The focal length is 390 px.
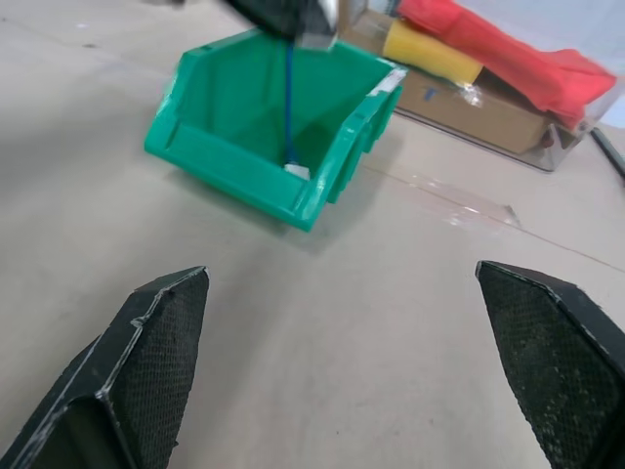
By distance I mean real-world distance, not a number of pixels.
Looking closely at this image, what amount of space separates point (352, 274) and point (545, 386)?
160 millimetres

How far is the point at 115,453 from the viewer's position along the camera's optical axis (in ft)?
0.20

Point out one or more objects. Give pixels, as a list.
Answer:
- thin blue strand (289, 98)

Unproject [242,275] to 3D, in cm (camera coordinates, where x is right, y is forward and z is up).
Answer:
(-3.5, 21.2, -2.2)

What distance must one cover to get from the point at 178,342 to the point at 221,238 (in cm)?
15.0

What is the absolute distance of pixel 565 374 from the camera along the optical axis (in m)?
0.07

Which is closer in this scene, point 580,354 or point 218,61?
point 580,354

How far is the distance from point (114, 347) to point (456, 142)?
1.370ft

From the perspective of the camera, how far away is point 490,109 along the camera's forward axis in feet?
1.30

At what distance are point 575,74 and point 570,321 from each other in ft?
1.29

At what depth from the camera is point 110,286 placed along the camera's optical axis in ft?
0.62

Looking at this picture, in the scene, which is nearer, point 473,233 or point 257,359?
point 257,359

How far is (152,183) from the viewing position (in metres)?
0.24

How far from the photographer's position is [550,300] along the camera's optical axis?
7.2cm

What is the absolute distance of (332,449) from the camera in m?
0.16

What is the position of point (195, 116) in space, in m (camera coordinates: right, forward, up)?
(-0.068, 0.234, 0.072)

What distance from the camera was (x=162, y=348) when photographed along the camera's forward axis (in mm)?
72

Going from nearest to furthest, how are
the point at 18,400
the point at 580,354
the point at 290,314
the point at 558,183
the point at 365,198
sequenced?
the point at 580,354, the point at 18,400, the point at 290,314, the point at 365,198, the point at 558,183
